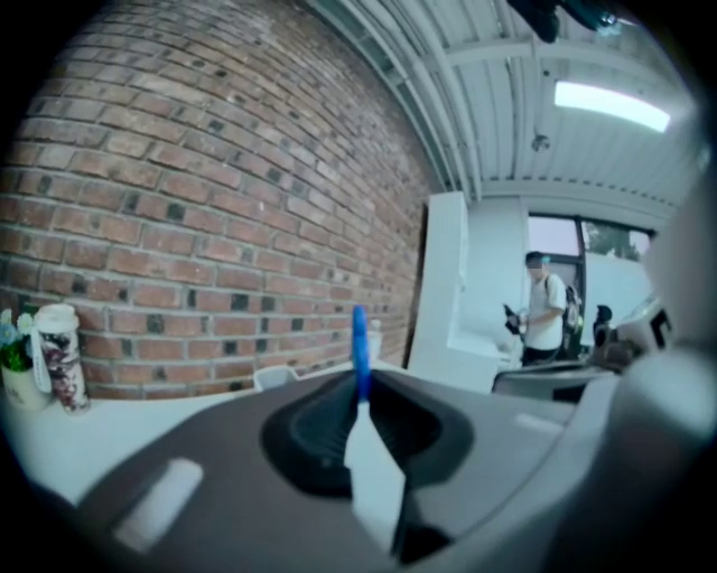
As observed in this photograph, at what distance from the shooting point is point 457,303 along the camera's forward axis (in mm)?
1196

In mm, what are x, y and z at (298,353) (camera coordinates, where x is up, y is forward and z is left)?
(-213, 509, 198)

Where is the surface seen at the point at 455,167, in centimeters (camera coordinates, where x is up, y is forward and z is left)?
(133.8, 149.2, -106.1)

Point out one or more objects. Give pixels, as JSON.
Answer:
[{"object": "blue handle", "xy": [359, 357]}]

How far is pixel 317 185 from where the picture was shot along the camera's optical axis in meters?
0.49

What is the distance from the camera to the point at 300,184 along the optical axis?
44.8cm

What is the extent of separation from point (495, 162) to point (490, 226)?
86.4cm

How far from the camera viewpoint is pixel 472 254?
79.25 inches

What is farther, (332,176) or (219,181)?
(332,176)

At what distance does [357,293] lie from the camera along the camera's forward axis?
2.362ft

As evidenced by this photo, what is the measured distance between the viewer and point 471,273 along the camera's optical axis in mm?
1993

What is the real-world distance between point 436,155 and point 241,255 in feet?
6.83

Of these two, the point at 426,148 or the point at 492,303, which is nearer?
the point at 426,148

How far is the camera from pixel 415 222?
45.37 inches

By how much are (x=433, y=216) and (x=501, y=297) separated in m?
1.49

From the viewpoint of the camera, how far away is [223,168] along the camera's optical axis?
0.28 m

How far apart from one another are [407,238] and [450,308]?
0.55 m
